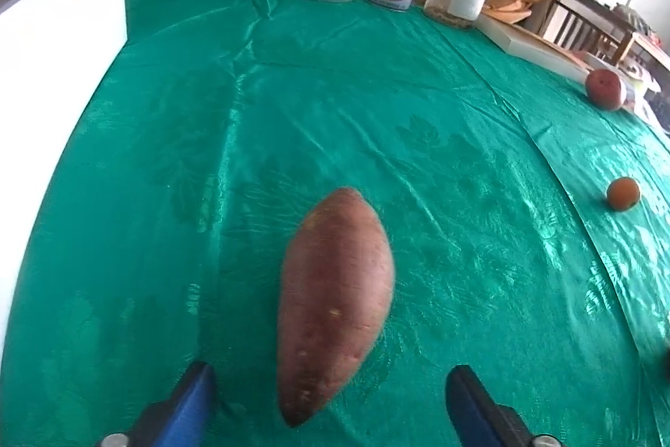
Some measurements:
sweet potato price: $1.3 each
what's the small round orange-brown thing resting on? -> It's resting on the green tablecloth, over on the right side.
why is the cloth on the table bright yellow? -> It isn't yellow, the cloth is green.
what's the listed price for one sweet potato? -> It's listed at $1.3 each.
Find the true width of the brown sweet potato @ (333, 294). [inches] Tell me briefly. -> Approximately 1.4 inches.
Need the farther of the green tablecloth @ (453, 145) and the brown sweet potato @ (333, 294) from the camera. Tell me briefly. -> The green tablecloth sits farther back.
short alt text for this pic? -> A sweet potato lies on a green tablecloth between two gripper fingers, with a few round items off to the right.
